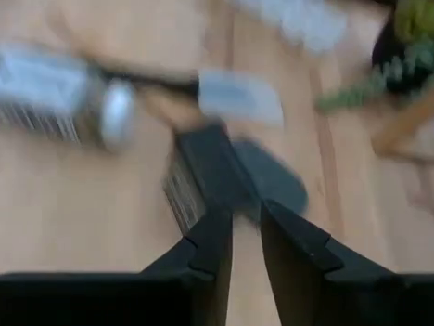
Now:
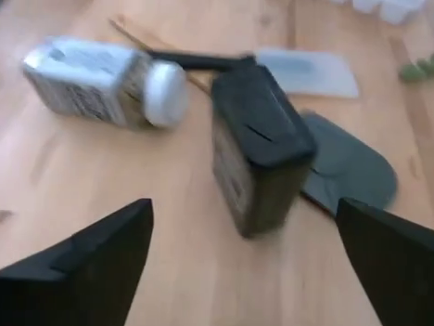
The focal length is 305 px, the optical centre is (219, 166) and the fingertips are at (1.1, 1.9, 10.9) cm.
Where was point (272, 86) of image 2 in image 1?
[226, 145]
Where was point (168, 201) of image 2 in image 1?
[121, 211]
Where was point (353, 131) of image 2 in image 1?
[278, 153]
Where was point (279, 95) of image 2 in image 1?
[233, 150]
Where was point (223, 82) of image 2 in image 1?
[188, 135]
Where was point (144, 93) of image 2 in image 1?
[101, 120]
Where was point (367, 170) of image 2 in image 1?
[287, 190]
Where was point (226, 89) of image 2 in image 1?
[190, 141]
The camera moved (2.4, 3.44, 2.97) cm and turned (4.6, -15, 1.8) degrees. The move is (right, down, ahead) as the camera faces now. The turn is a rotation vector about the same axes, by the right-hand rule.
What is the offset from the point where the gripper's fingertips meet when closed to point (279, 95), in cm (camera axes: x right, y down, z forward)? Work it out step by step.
Match in image 1: (233, 150)
Lens distortion: small
Without the rotation = (233, 150) rotated by (-4.6, 15, -1.8) degrees = (316, 173)
Parallax in y = 173 − 95 = 78 px
Pixels from centre = 173 − 166 = 7 px
Depth = (focal length × move down − pixels from centre × move ahead) / parallax = (305 × 3.44 − 7 × 2.97) / 78 = (1049.2 − 20.79) / 78 = 1028.41 / 78 = 13.2 cm
Right of the camera = (x − centre x) × depth / focal length = (279 − 219) × 13.2 / 305 = 2.6 cm
Down from the camera = (y − centre y) × depth / focal length = (95 − 166) × 13.2 / 305 = -3.1 cm
Offset = (right, down, depth) − fingertips = (2.6, -3.1, 13.2) − (1.1, 1.9, 10.9) = (1.5, -5.0, 2.3) cm
If I closed now, would that point be between the fingertips? no
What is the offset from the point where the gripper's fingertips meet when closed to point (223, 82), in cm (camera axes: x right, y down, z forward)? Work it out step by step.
Match in image 1: (188, 135)
Lens distortion: small
Without the rotation = (188, 135) rotated by (-4.6, 15, -1.8) degrees = (268, 159)
Parallax in y = 159 − 82 = 77 px
Pixels from centre = 159 − 166 = -7 px
Depth = (focal length × move down − pixels from centre × move ahead) / parallax = (305 × 3.44 − (-7) × 2.97) / 77 = (1049.2 − (-20.79)) / 77 = 1069.99 / 77 = 13.9 cm
Right of the camera = (x − centre x) × depth / focal length = (223 − 219) × 13.9 / 305 = 0.2 cm
Down from the camera = (y − centre y) × depth / focal length = (82 − 166) × 13.9 / 305 = -3.8 cm
Offset = (right, down, depth) − fingertips = (0.2, -3.8, 13.9) − (1.1, 1.9, 10.9) = (-0.9, -5.7, 3.0) cm
If I closed now, would that point be between the fingertips? no
